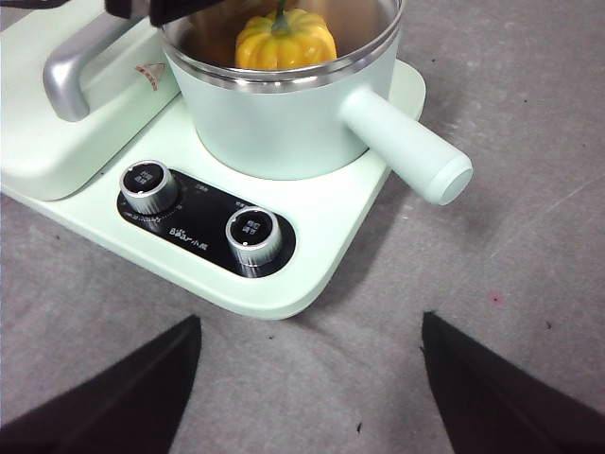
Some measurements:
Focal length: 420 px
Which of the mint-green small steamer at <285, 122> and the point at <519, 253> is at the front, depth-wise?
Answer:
mint-green small steamer at <285, 122>
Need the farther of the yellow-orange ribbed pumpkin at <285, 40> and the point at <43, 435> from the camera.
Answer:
yellow-orange ribbed pumpkin at <285, 40>
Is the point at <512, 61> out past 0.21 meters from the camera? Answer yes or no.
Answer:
Yes
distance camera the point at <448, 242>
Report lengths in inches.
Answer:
13.2
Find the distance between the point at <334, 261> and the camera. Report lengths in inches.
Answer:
10.6
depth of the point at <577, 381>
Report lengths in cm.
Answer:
27.4
